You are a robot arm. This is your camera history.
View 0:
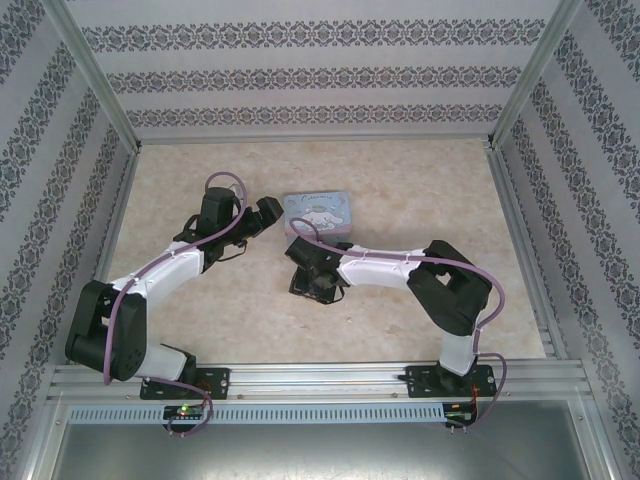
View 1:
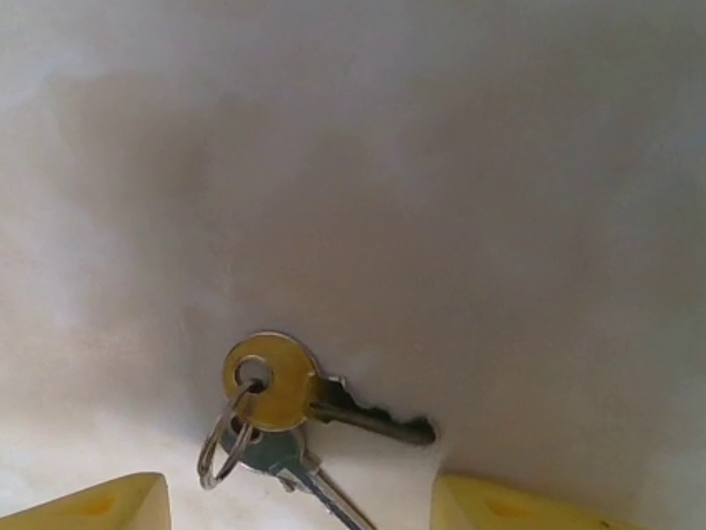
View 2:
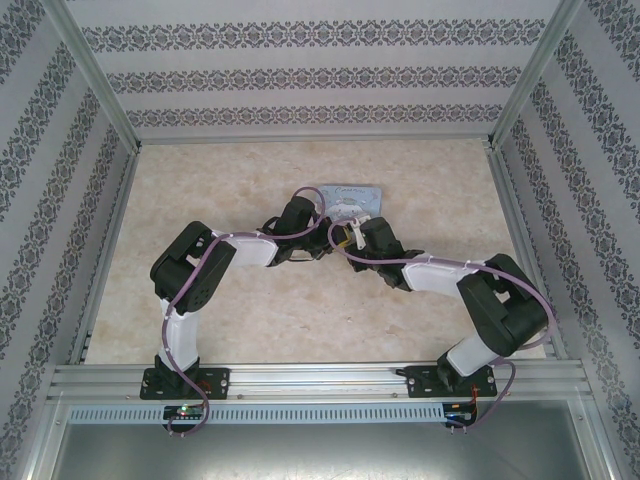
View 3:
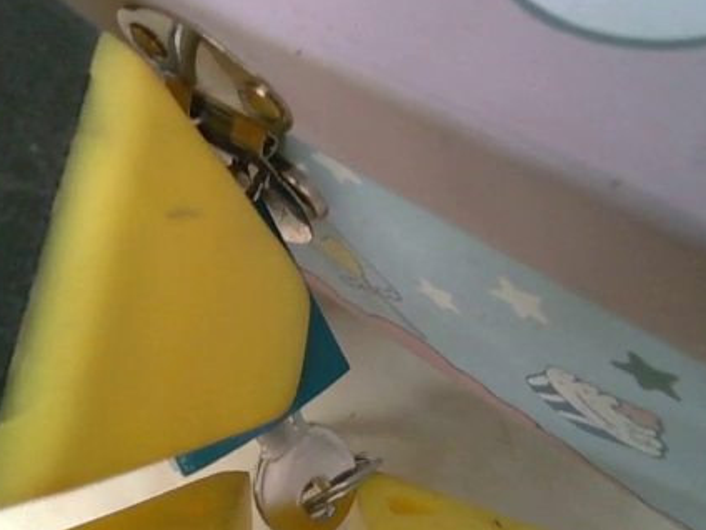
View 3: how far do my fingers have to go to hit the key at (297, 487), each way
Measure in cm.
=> left 0.1 cm, up 0.0 cm and forward 0.3 cm
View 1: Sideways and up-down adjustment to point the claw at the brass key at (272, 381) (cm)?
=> left 0.4 cm and up 1.7 cm
